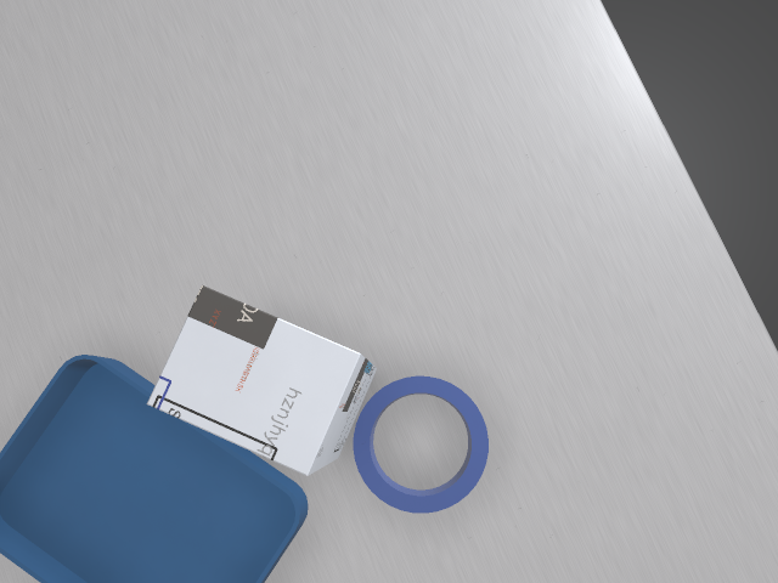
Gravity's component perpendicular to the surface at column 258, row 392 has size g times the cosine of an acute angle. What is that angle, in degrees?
0
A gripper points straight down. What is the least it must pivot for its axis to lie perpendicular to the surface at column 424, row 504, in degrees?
0
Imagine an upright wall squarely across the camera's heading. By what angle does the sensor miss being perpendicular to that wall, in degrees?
8
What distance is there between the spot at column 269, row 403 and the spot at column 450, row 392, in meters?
0.18
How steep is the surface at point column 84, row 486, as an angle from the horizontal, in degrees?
0
